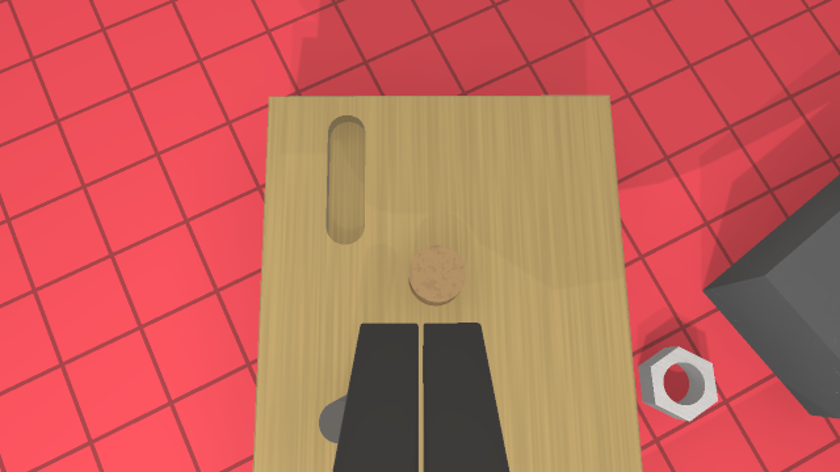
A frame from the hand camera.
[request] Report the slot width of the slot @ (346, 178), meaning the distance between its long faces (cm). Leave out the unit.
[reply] 1.1
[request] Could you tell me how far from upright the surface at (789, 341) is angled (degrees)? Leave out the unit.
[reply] 0
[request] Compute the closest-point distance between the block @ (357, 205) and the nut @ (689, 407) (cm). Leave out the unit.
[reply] 1.3
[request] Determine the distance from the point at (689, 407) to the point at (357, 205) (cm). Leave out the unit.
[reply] 11.7
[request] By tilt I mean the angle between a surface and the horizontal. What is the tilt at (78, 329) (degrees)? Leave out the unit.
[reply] 0
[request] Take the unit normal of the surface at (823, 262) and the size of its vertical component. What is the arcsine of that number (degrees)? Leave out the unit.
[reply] 90
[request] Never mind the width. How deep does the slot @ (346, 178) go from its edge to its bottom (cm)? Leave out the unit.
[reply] 0.5
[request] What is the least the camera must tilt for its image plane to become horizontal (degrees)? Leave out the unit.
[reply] 12
